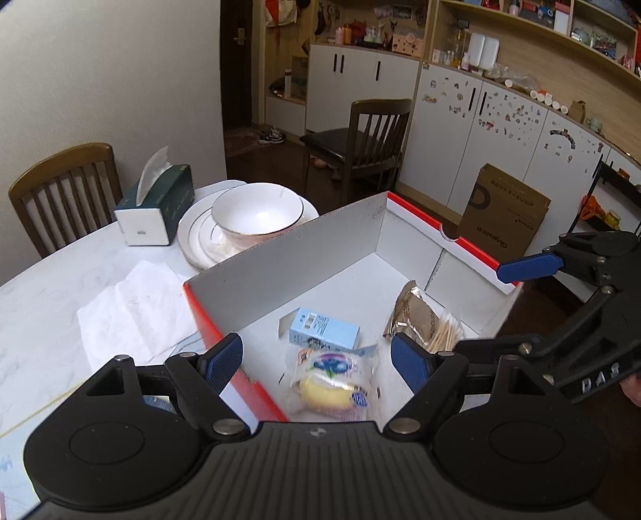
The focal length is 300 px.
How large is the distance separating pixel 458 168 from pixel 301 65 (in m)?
1.60

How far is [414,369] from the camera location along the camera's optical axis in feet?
0.37

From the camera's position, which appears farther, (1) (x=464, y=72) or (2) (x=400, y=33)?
(2) (x=400, y=33)

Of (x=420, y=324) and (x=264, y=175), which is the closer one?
(x=420, y=324)

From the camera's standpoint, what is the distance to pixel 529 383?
0.07 m

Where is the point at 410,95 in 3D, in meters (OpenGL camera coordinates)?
(0.591, 1.084, -1.610)

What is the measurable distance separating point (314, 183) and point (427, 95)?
100.4cm

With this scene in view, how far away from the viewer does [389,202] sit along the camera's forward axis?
379 millimetres

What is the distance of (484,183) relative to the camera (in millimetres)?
1411

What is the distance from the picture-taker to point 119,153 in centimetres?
88.3

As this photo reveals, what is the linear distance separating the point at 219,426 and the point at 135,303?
35.5 cm

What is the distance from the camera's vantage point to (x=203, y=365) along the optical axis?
10.2 cm

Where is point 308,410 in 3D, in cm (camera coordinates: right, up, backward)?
(-0.8, -13.8, -26.5)

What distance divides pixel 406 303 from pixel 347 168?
3.945 ft

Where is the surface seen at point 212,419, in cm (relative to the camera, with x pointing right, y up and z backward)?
(-2.5, -3.7, -6.2)

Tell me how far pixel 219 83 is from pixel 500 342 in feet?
4.19

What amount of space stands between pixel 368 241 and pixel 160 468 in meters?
0.39

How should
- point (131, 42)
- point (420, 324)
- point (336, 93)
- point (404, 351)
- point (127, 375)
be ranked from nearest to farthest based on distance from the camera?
point (127, 375) → point (404, 351) → point (420, 324) → point (131, 42) → point (336, 93)

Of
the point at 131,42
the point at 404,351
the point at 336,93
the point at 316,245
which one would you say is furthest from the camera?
the point at 336,93

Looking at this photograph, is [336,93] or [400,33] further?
[336,93]

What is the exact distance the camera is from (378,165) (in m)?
1.51

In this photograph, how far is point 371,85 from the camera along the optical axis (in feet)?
5.80

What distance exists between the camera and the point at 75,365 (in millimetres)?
266
